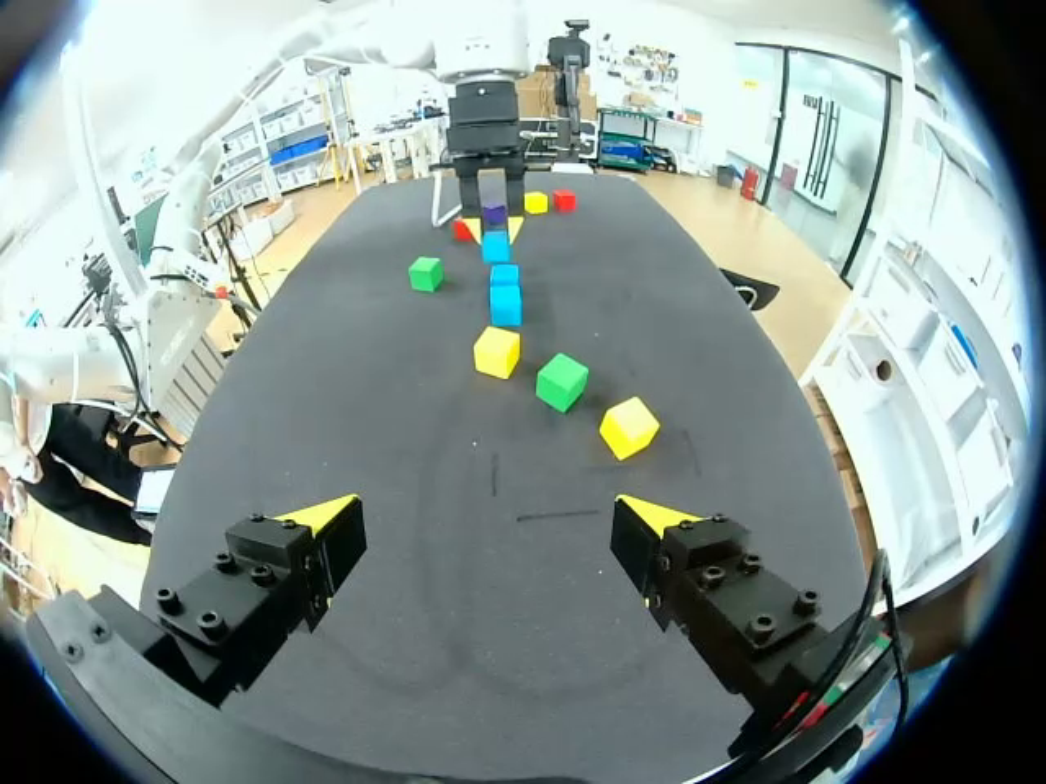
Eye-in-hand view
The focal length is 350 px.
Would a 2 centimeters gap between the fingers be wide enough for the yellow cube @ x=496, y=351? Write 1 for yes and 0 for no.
0

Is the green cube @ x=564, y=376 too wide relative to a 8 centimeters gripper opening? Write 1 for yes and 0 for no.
0

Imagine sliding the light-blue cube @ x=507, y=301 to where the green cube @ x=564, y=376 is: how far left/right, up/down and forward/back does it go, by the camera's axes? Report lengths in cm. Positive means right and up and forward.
(4.3, -7.5, -6.8)

